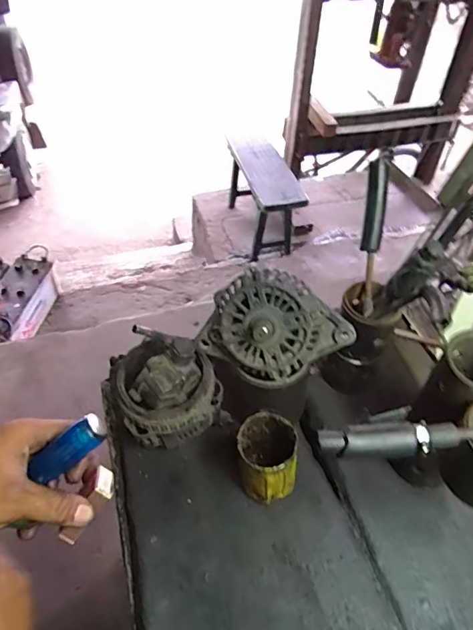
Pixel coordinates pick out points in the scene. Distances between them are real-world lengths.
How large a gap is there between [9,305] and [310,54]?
1988mm

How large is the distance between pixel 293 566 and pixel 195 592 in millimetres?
123

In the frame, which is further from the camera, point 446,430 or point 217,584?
point 217,584

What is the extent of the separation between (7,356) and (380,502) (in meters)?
1.720

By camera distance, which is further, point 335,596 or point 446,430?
point 335,596

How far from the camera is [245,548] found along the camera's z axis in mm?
603

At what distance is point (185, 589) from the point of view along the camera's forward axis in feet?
1.853

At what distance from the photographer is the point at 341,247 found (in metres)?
2.661

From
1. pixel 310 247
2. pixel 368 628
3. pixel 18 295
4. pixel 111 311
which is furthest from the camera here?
pixel 310 247

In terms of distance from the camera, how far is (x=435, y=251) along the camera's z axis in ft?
1.637

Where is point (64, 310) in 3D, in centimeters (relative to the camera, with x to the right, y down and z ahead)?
(-90.4, -2.3, 248.1)

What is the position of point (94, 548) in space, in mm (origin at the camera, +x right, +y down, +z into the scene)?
(-403, 662, 1339)

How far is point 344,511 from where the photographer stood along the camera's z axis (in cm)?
63.4

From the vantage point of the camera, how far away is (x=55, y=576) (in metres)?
1.302

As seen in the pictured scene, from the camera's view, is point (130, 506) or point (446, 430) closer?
point (446, 430)

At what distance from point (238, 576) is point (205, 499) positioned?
106mm

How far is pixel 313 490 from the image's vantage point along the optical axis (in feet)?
2.133

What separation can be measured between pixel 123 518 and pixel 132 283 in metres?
2.135

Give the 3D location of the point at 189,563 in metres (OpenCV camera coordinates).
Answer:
(-0.058, 0.309, 0.585)

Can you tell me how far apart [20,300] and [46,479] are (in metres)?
1.997

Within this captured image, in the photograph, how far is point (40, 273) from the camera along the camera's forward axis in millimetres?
2250

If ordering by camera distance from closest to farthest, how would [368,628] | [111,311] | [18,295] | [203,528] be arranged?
[368,628] < [203,528] < [18,295] < [111,311]

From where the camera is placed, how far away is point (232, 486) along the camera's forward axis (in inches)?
26.09
